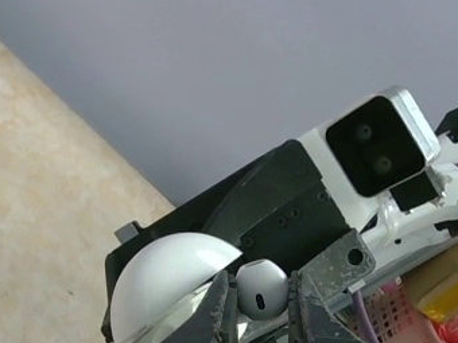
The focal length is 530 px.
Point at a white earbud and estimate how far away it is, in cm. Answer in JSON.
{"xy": [262, 284], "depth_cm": 13.6}
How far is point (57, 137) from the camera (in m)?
0.678
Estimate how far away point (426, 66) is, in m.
0.741
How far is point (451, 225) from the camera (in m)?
0.489
